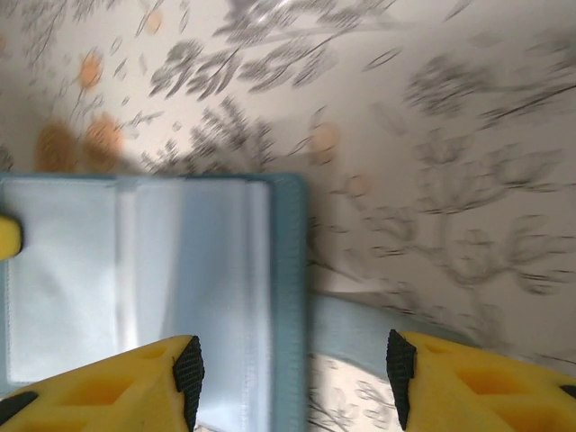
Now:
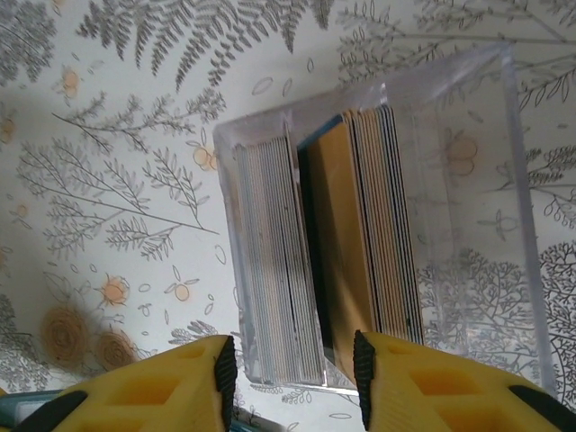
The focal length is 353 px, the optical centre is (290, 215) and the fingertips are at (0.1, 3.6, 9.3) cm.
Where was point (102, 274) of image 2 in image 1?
[76, 60]
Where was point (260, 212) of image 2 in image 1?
out of view
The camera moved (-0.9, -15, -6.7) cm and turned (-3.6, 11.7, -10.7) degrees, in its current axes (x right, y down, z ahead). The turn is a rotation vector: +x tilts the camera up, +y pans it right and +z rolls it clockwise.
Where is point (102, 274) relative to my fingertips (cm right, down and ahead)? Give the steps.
Match in image 1: (76, 60)
Lens distortion: small
Corrected for the turn = (76, 60) rotated by (3.6, -11.7, 10.7) degrees = (-5, -48)
Shift in y = -48 - 274 = -322 px
Pixels from centre = -48 - 215 = -263 px
Depth = (focal length * move down - pixels from centre * move ahead) / shift = (353 * (-15) - (-263) * (-6.7)) / (-322) = (-5295 - 1762.1) / (-322) = -7057.1 / (-322) = 21.9 cm
Right of the camera = (x - centre x) * depth / focal length = (102 - 290) * 21.9 / 353 = -11.7 cm
Down from the camera = (y - centre y) * depth / focal length = (274 - 215) * 21.9 / 353 = 3.7 cm
Offset = (right, down, depth) - fingertips = (-11.7, 3.7, 21.9) - (0.1, 3.6, 9.3) = (-11.8, 0.1, 12.6) cm
Would closing now pinch that exact spot? no
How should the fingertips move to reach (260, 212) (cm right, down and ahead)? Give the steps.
Match in image 1: out of view, so can't triangulate
Estimated depth ~ 12.1 cm
Right of the camera = (x - centre x) * depth / focal length = (260 - 290) * 12.1 / 353 = -1.0 cm
Down from the camera = (y - centre y) * depth / focal length = (212 - 215) * 12.1 / 353 = -0.1 cm
Offset = (right, down, depth) - fingertips = (-1.0, -0.1, 12.1) - (0.1, 3.6, 9.3) = (-1.1, -3.7, 2.8) cm
Would closing now pinch that exact spot? no
